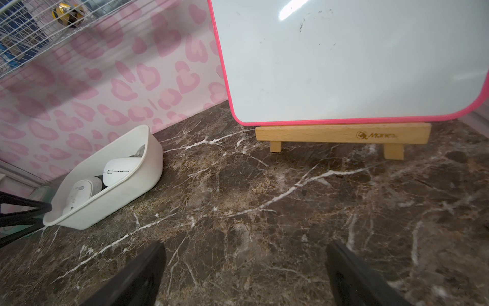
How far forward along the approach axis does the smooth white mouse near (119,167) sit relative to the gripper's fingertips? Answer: 10 in
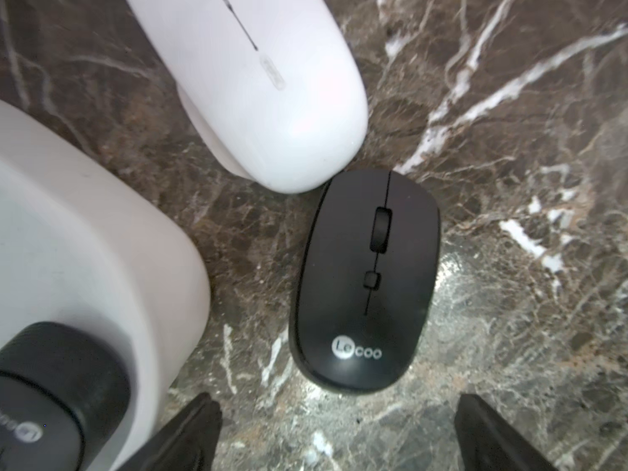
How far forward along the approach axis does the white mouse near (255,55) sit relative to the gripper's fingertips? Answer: 2 in
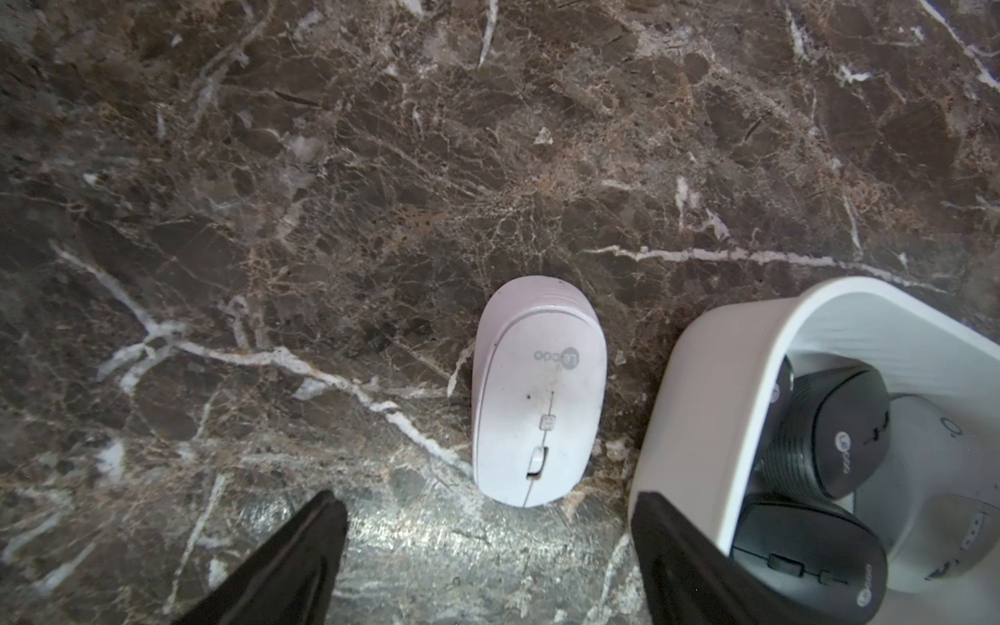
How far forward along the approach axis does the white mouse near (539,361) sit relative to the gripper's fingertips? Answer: 2 in
